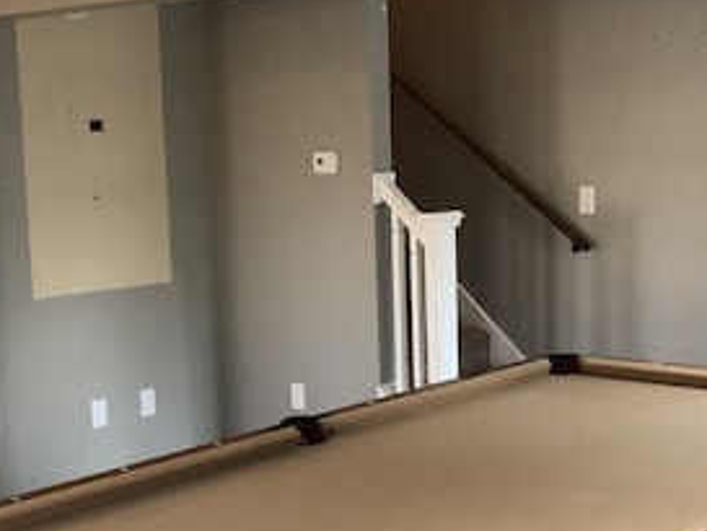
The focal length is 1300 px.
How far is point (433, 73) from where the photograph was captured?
20.7 feet

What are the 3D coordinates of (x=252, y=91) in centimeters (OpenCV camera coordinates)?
(-42, -72, 551)

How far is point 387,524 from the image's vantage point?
2.32 metres

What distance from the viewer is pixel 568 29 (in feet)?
19.0

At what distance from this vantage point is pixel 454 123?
6239mm

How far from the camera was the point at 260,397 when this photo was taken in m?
5.69

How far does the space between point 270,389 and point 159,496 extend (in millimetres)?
3093

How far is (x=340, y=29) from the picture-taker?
5.11 m

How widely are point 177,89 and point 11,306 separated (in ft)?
3.86

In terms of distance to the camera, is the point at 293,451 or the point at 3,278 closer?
the point at 293,451

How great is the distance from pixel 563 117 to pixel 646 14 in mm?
578

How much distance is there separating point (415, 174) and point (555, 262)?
928 millimetres

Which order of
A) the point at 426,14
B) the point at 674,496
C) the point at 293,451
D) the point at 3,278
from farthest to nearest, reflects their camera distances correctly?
the point at 426,14, the point at 3,278, the point at 293,451, the point at 674,496

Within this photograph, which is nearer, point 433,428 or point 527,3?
point 433,428

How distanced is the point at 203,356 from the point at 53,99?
130 centimetres

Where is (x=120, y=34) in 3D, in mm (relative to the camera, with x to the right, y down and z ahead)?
(-963, -949, 5463)

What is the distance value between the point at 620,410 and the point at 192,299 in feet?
9.39

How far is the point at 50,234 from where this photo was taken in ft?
17.4

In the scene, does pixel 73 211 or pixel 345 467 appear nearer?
pixel 345 467

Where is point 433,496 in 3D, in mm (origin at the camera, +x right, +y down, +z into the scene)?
(156, 447, 2504)

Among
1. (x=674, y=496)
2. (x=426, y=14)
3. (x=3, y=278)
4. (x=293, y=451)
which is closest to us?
(x=674, y=496)

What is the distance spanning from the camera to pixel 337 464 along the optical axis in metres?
2.76

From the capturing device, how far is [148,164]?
18.3 ft
